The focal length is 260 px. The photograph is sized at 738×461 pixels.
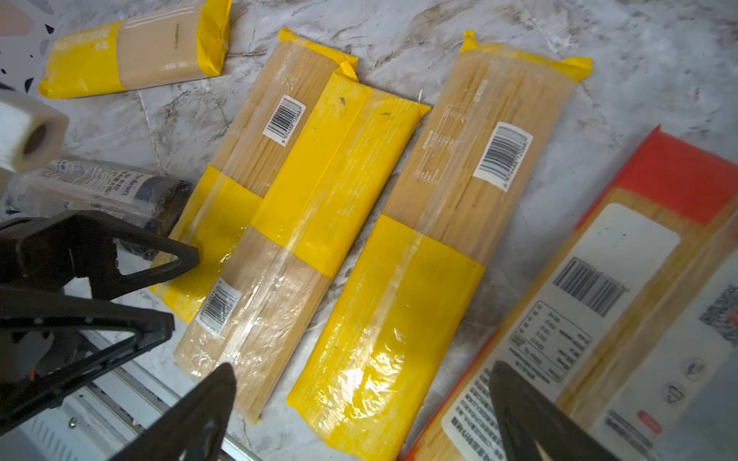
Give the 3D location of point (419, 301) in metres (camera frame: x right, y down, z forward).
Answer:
(0.037, 0.045, 0.169)

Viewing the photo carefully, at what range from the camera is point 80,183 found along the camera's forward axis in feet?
0.934

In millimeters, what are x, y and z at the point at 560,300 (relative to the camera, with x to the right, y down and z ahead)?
(114, 39, 149)

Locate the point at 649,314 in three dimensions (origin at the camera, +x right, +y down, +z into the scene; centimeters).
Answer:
(14.9, 4.2, 13.4)

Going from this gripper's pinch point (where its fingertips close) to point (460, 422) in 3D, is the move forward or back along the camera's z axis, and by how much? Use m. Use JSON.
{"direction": "forward", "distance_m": 0.057}

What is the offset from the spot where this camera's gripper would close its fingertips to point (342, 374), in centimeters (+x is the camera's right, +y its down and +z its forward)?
(-1.3, 4.4, 8.4)

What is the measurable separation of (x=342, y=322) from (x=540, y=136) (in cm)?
17.7

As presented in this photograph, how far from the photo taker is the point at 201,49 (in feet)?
0.897

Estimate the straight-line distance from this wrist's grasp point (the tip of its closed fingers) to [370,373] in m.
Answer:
0.087

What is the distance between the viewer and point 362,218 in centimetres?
20.1

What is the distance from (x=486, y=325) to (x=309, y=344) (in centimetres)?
13.7

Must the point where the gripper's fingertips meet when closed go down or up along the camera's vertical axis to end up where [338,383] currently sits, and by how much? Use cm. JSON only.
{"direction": "down", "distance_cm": 5.0}

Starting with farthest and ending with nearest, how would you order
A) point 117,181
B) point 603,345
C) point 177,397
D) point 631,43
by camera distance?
point 117,181 → point 177,397 → point 631,43 → point 603,345

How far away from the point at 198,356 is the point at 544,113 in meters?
0.302

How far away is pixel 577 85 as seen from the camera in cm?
18.7

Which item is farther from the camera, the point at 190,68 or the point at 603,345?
the point at 190,68

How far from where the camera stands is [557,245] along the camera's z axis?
175 millimetres

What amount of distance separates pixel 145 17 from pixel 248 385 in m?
0.399

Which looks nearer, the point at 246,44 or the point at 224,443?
the point at 224,443

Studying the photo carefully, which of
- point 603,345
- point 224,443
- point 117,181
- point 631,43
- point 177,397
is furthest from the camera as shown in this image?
point 117,181

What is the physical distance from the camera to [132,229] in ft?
0.645

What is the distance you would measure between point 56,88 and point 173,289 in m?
0.351

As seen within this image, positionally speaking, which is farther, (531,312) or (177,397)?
(177,397)

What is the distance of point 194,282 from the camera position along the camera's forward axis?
8.97 inches

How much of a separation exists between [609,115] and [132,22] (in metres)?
0.491

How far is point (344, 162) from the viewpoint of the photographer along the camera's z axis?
0.201 meters

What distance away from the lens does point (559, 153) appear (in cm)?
18.4
